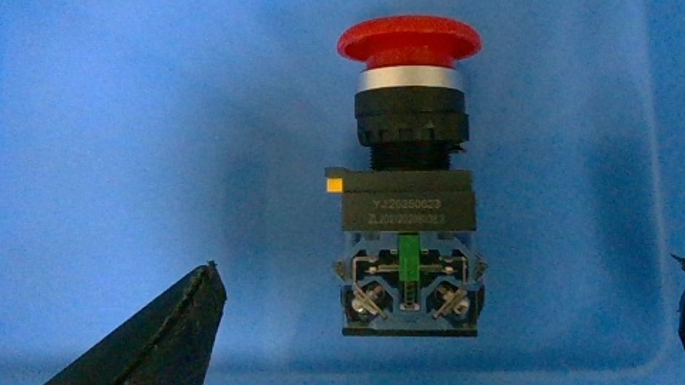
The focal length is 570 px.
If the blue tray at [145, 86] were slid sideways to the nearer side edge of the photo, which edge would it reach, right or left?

left

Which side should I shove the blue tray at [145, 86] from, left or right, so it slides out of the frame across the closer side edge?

right

